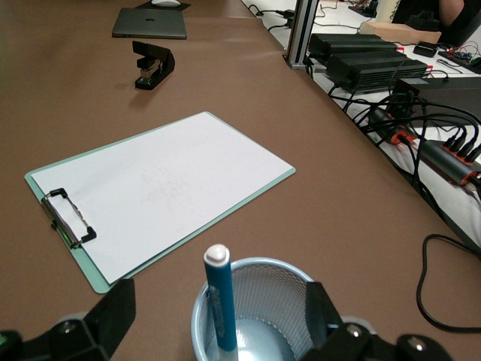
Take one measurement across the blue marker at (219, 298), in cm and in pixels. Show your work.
True span ≈ 1.5 cm
Opposite edges: (210, 299), (234, 297)
Span in pixels = √((234 − 210)² + (299 − 297)²) = 24 px
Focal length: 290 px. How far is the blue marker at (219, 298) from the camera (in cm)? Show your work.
Distance = focal length × true span ÷ span in pixels = 290 × 1.5 ÷ 24 = 18.1 cm
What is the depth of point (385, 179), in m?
0.457
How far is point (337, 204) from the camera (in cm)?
40.4
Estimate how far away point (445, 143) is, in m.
0.509
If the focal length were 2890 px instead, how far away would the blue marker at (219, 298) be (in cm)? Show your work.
Distance = focal length × true span ÷ span in pixels = 2890 × 1.5 ÷ 24 = 180.6 cm
